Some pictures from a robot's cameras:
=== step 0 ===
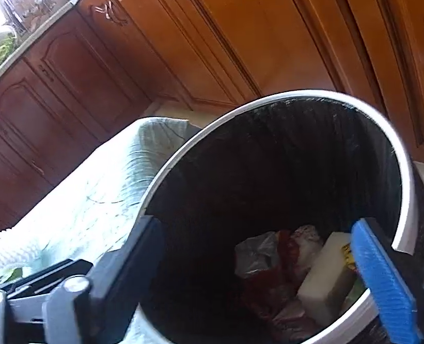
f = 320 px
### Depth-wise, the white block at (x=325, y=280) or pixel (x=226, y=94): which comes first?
white block at (x=325, y=280)

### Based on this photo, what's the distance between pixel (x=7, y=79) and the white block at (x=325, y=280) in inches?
60.5

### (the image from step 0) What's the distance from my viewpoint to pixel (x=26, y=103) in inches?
51.8

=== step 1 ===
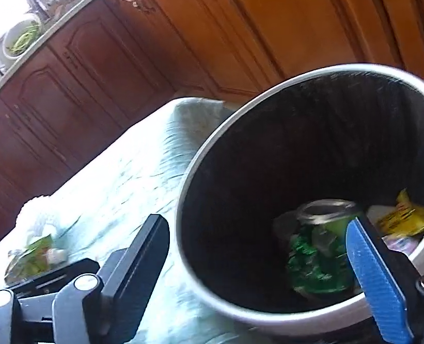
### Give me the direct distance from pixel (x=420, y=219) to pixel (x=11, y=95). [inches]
63.0

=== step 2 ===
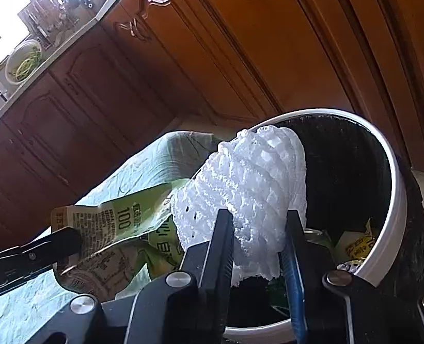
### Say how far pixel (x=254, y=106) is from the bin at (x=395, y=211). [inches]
33.0

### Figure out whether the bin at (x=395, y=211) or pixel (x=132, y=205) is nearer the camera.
bin at (x=395, y=211)

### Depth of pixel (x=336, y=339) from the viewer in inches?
2.7

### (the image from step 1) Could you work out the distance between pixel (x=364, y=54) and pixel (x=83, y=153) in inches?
54.8

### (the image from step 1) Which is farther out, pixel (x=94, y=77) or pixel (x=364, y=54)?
pixel (x=94, y=77)

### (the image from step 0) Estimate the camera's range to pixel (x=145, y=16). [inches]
35.3

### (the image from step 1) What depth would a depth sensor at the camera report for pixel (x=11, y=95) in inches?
50.1

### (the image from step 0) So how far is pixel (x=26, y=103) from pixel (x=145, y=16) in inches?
32.2

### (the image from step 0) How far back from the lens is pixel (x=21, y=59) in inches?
48.7

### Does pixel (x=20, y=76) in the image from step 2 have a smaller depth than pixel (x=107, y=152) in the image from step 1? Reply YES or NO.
NO.

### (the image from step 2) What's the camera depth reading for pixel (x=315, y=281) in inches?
3.3

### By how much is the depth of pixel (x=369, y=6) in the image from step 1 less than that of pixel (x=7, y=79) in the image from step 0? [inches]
32.2

